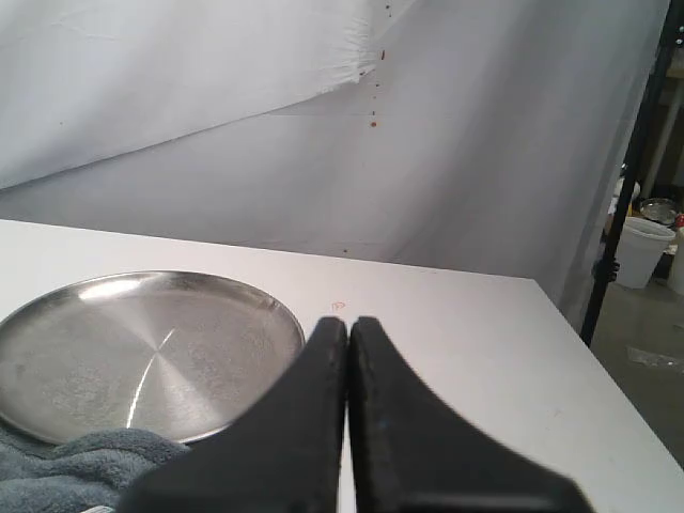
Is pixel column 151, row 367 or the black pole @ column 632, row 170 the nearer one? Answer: Pixel column 151, row 367
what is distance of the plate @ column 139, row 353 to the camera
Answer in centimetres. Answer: 47.0 cm
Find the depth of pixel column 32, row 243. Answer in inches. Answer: 25.2 in
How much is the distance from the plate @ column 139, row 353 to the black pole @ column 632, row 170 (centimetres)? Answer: 88.4 cm
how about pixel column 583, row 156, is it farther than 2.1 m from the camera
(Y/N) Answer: N
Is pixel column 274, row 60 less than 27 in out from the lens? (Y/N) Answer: N
